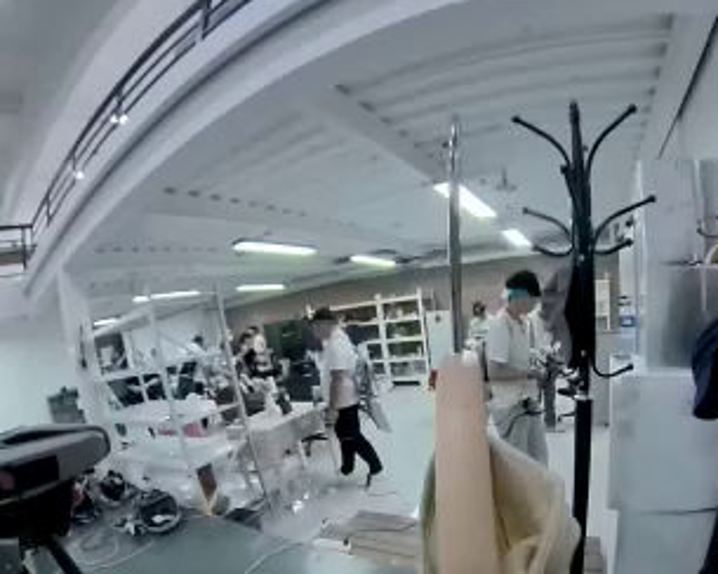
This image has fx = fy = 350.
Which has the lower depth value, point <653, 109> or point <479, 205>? point <653, 109>
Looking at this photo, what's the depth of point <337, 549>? 5.9 feet
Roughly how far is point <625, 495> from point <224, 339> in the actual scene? 9.7 feet
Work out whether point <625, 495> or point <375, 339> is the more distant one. point <375, 339>
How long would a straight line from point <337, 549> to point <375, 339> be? 13.5 feet
